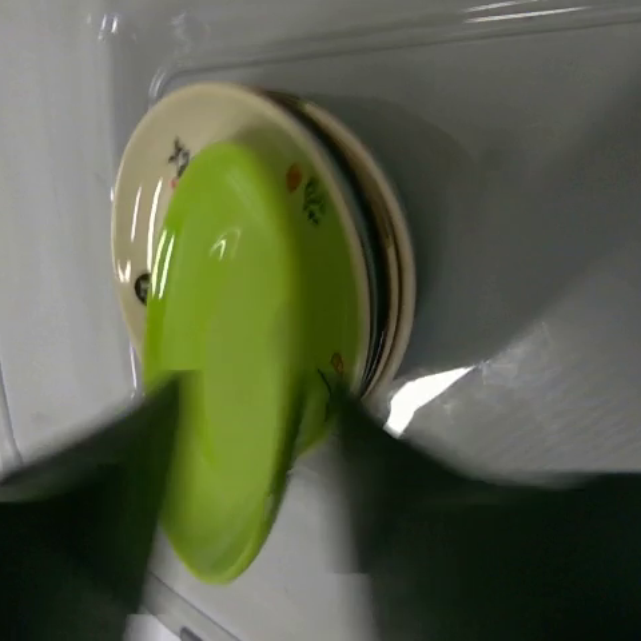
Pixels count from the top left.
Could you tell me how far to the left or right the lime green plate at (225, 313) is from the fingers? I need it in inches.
Left by 0.5 in
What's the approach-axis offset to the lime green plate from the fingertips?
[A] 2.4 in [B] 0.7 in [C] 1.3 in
[C]
